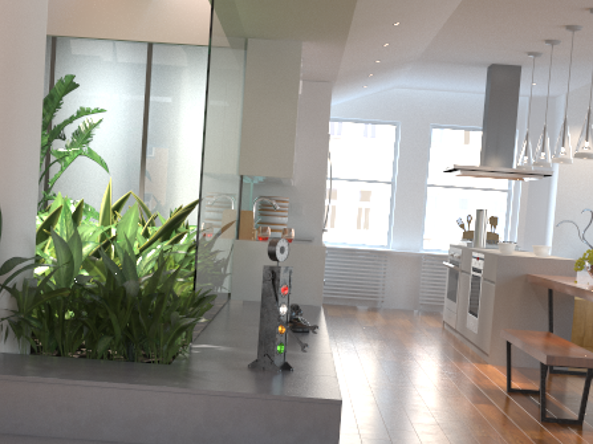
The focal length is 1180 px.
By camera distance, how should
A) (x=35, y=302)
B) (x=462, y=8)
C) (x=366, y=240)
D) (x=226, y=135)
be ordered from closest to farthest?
(x=35, y=302)
(x=226, y=135)
(x=462, y=8)
(x=366, y=240)

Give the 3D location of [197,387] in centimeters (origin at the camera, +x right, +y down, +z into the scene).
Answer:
(-37, 61, 432)

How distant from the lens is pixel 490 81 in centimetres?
1107

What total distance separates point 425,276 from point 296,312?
284 inches

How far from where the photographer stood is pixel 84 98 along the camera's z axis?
927cm

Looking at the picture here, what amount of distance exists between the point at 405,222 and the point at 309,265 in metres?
5.23

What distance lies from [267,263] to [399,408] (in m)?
2.41

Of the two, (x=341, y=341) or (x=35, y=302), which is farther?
(x=341, y=341)

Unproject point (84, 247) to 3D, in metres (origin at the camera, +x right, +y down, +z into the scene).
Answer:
(-0.96, 0.11, 5.32)

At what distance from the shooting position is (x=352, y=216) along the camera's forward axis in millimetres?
13805

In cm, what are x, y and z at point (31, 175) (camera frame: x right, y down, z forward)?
(-113, -20, 501)

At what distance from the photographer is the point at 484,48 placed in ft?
33.2

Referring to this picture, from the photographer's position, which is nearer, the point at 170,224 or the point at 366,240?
the point at 170,224

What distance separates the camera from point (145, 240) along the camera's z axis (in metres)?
6.54

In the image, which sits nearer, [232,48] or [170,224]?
[170,224]

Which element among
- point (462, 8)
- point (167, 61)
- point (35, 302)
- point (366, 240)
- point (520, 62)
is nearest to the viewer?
point (35, 302)

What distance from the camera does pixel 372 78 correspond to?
462 inches

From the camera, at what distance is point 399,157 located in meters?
13.7

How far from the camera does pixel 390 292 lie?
13705mm

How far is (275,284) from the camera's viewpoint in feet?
16.2

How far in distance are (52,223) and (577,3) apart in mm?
3914

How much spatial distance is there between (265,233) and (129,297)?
13.4ft

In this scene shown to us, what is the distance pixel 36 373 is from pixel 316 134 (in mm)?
6947
